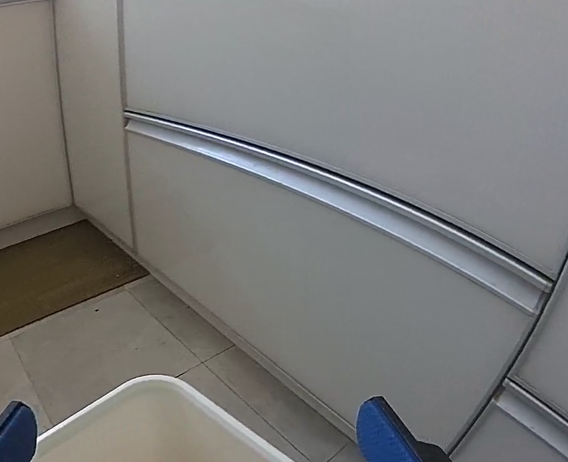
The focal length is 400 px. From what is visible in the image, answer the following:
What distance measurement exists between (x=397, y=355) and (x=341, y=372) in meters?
0.10

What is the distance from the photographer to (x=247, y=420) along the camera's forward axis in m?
0.60

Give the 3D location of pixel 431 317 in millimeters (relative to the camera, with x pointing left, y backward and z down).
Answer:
(-157, -390, 82)

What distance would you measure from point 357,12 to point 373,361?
385 mm

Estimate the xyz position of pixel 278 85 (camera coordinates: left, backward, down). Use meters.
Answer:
(0.001, -0.448, -0.171)

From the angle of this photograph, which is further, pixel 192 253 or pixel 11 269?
pixel 11 269

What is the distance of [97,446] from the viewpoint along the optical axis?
29.3 cm

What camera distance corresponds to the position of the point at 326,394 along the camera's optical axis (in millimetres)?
537

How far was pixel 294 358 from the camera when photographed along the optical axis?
0.57 metres

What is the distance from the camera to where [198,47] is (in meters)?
0.52

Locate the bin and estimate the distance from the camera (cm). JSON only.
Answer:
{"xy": [179, 385], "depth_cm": 33.0}

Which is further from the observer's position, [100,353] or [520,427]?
[100,353]

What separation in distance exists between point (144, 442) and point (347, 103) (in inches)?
15.83

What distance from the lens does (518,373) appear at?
326 millimetres

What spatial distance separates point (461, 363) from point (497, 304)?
79mm

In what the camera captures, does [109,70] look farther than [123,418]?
Yes

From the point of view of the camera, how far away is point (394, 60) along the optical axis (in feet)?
1.13

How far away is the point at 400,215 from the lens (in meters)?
0.40
